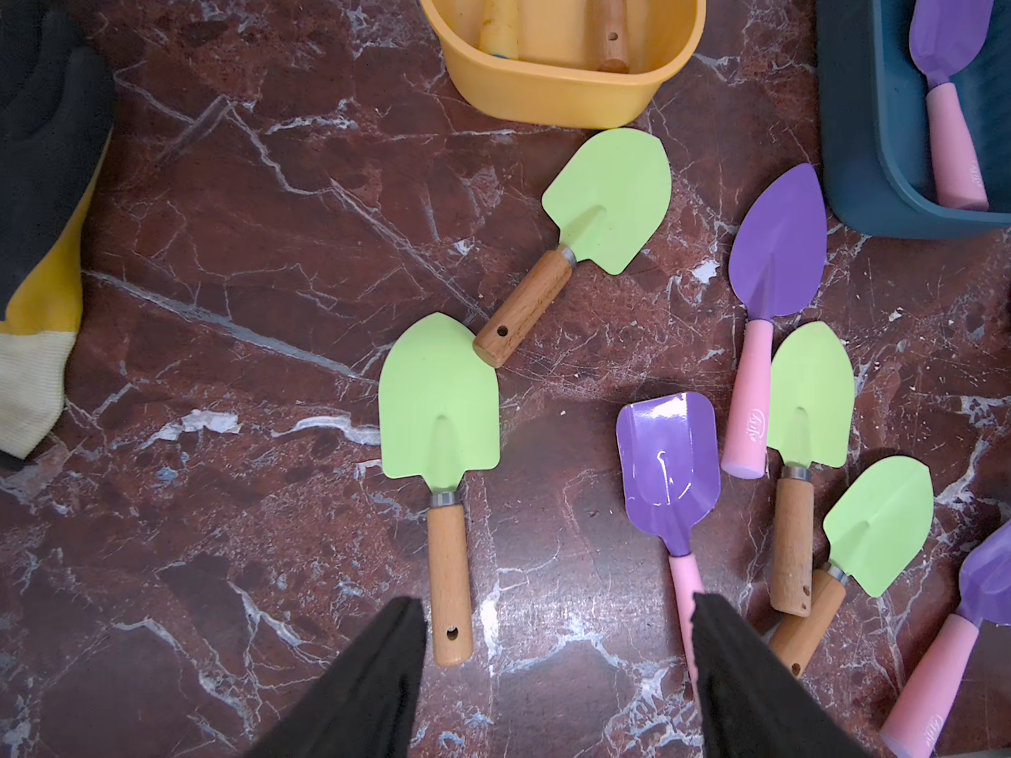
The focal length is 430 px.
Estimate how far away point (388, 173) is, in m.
0.281
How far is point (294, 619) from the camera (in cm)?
25.8
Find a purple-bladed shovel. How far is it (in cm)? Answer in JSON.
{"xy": [779, 254], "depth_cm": 31.3}
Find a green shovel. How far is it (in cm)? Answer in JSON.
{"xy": [438, 390], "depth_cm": 27.4}
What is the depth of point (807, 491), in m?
0.290
